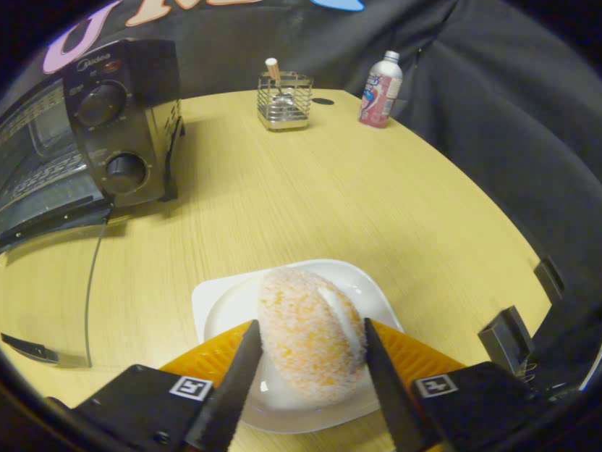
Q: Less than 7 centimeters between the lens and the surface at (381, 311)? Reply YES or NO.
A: NO
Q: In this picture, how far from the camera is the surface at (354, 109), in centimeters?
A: 49.8 centimeters
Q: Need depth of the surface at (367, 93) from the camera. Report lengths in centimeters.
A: 38.5 centimeters
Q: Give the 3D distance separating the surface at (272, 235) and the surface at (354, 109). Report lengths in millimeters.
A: 461 millimeters
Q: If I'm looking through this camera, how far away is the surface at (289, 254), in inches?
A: 8.2 inches
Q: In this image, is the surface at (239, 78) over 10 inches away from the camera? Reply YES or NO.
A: YES
